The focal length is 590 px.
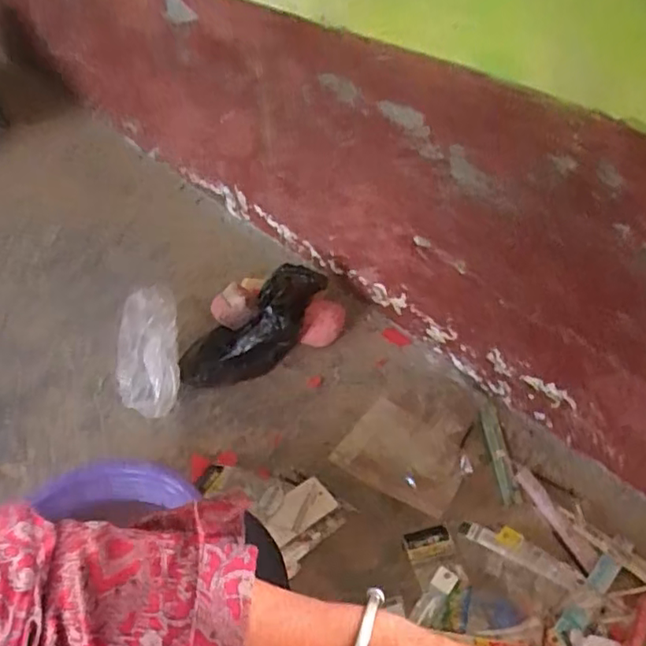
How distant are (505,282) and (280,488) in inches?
17.71

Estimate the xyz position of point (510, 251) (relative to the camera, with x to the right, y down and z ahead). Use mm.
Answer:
(264, -100, 823)

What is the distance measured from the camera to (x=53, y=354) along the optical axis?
43.28 inches

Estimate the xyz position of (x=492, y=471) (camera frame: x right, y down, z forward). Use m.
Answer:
(0.265, 0.232, 0.914)

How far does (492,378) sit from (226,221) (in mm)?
724

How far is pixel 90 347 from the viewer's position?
3.510ft

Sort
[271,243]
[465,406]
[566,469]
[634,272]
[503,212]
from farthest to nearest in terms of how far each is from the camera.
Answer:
[271,243] → [465,406] → [566,469] → [503,212] → [634,272]

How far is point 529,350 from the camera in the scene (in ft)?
2.945

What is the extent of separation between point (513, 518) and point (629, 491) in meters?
0.180

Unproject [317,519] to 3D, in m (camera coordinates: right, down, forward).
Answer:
(-0.007, 0.275, 0.820)

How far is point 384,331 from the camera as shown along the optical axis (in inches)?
43.93

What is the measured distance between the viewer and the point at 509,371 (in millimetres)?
952

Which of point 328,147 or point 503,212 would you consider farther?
point 328,147

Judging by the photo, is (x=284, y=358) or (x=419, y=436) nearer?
(x=419, y=436)

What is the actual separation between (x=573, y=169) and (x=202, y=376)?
648mm

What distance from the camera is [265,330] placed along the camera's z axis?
0.970m

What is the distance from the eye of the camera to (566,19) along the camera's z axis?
3.611ft

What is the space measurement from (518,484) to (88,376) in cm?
74.9

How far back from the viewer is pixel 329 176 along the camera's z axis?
1.085m

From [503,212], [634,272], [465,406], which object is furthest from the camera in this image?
[465,406]

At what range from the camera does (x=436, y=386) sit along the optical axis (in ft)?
3.432

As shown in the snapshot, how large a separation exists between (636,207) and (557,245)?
106 millimetres

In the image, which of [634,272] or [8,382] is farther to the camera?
[8,382]
